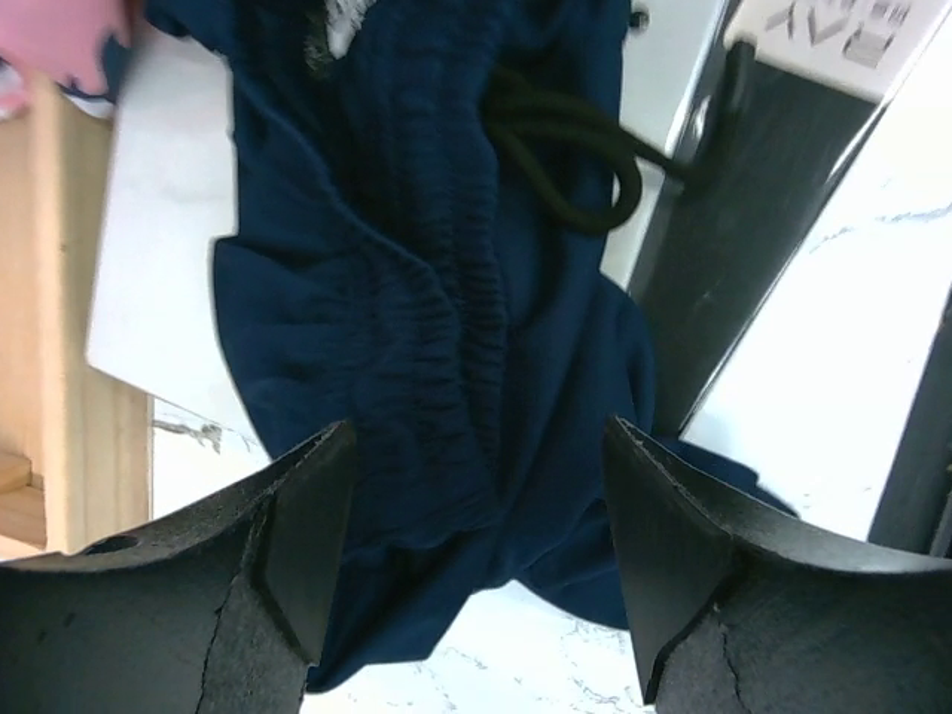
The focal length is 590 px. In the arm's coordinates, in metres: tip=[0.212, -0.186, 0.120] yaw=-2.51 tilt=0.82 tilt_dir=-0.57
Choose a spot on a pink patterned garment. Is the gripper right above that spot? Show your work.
Pink patterned garment: pixel (54, 37)
Where the gripper would land: (508, 412)
Offset right in the picture ≈ -0.179 m
Offset up in the picture ≈ 0.130 m
Picture right, in the arm's axes = (cos(yaw), sin(yaw)) = (cos(-2.51), sin(-2.51)) = (-0.807, -0.590)
Picture up, in the arm's axes = (-sin(yaw), cos(yaw)) = (0.590, -0.807)
Move = offset right * picture right + offset up * picture up = -0.179 * (-0.807, -0.590) + 0.130 * (0.590, -0.807) = (0.221, 0.001) m
Target = tip + move = (0.212, -0.186) + (0.221, 0.001) = (0.433, -0.185) m
Length of the move = sqrt(0.221^2 + 0.001^2) = 0.221 m
Lined up (within 0.02 m)? 0.221 >= 0.02, so no
